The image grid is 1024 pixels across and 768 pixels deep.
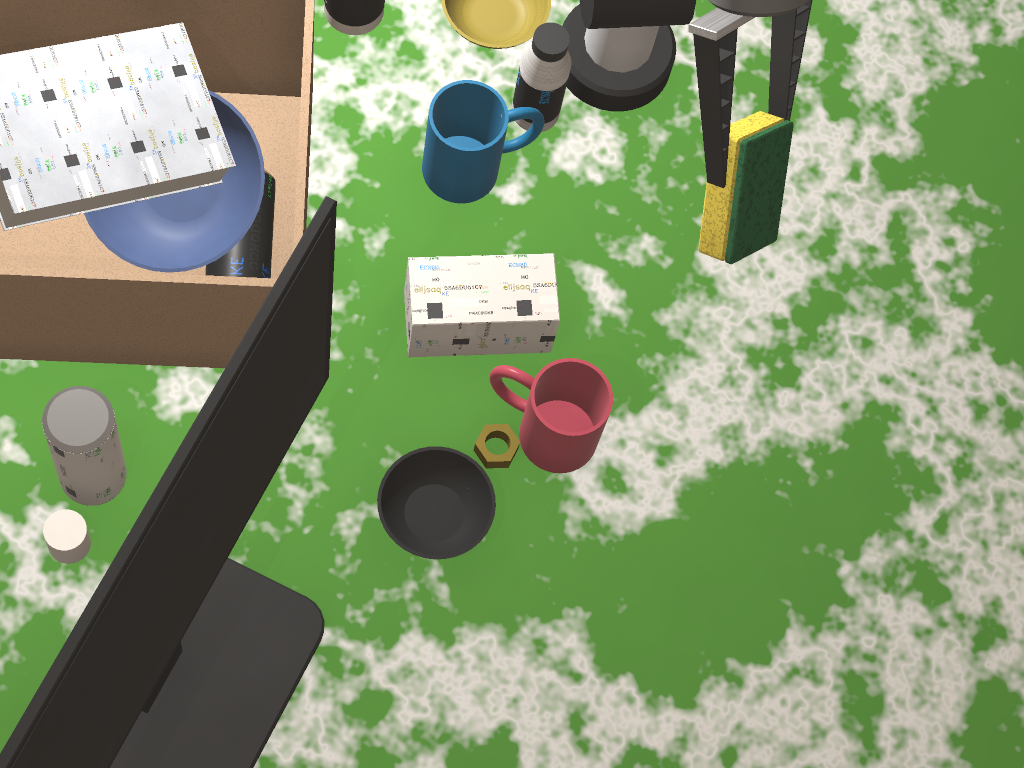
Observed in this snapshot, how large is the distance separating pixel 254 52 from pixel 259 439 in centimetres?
42.5

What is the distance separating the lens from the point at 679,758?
65.85 inches

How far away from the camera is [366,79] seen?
1.863m

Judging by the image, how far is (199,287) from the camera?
1602 millimetres

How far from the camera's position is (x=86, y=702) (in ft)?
4.410

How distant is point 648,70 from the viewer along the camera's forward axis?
1853 millimetres

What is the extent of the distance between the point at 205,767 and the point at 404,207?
1.652 ft

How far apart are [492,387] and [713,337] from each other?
8.04 inches

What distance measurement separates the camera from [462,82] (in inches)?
69.35

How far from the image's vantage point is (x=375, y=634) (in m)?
1.685

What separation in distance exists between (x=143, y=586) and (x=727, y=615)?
55.3cm

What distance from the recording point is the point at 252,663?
5.437 ft

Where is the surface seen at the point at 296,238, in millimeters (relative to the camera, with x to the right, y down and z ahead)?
(-163, -110, 1616)

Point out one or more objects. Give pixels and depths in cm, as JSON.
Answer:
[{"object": "nut", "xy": [496, 433], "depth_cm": 174.5}, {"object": "mug", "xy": [470, 127], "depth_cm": 183.2}]

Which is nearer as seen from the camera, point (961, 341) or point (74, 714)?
point (74, 714)

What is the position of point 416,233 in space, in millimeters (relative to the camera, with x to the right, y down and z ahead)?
(-81, -127, 1815)

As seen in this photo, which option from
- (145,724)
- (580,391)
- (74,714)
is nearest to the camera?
(74,714)
